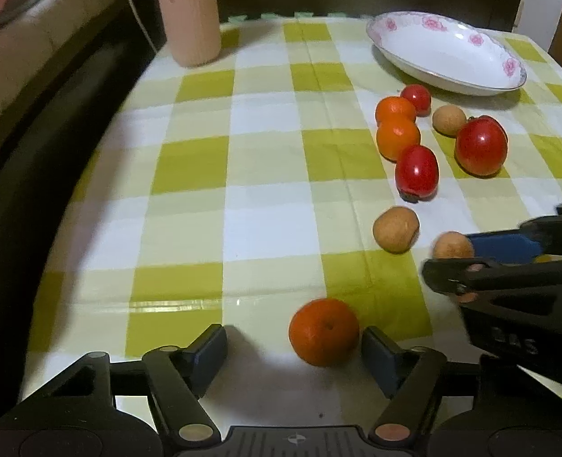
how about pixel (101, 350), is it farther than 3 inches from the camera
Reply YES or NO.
YES

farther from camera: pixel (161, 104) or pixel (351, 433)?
pixel (161, 104)

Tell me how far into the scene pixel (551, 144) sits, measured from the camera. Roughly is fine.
10 inches

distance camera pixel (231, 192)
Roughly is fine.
9 inches

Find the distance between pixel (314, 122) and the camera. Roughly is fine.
10 inches

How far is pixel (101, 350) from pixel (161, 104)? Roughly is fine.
9 inches

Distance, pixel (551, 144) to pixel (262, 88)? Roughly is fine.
12 inches

